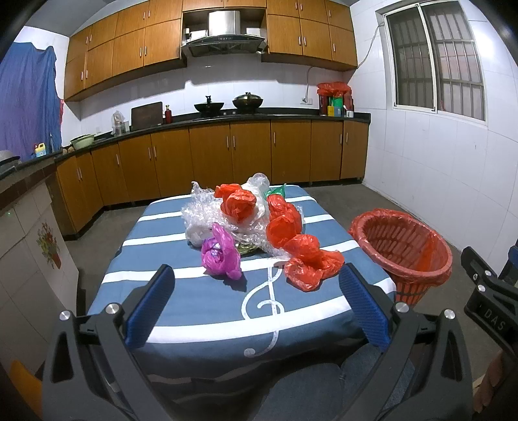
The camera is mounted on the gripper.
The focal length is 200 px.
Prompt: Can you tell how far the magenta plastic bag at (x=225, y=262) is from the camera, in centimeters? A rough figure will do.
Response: Around 29cm

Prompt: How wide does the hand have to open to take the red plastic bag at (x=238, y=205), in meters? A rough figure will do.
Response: Around 0.06m

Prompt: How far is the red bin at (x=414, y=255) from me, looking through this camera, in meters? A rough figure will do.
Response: Around 0.44m

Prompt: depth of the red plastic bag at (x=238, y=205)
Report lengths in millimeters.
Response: Around 365mm

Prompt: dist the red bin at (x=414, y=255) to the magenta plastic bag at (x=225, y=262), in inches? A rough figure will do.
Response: Around 21in

